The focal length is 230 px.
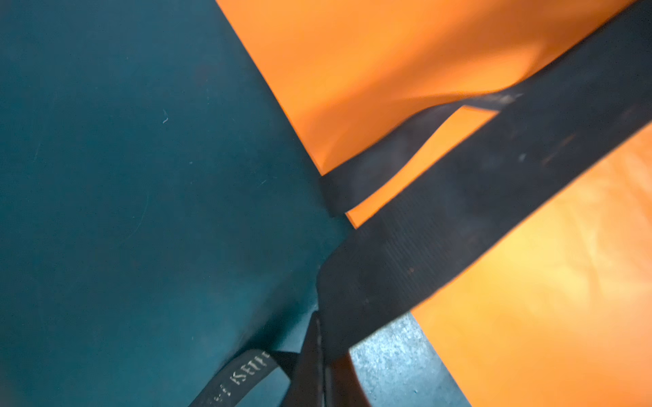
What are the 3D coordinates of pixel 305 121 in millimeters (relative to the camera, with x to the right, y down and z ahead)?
(-10, -43, 141)

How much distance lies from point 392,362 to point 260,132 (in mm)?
184

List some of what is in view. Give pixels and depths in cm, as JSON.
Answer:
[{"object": "orange paper cone", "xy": [388, 53], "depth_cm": 12.5}]

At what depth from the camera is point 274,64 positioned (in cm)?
14.2

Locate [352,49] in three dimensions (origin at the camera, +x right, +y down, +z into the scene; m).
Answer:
(0.017, -0.078, 0.130)

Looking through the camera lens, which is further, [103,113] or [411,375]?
[103,113]

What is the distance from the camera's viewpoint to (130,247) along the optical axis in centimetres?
18.6

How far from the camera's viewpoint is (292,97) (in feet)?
0.463

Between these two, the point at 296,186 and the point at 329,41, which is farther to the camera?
the point at 296,186

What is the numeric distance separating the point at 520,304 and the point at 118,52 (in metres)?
0.334

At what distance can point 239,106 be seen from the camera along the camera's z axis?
0.183 m

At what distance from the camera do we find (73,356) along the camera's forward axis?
0.185 m

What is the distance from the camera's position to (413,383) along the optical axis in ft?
0.509

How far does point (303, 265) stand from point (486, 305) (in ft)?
0.367

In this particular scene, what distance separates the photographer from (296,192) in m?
0.173

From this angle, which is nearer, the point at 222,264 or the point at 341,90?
the point at 341,90

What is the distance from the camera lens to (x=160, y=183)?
7.34 inches

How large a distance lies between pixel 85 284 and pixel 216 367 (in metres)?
0.128
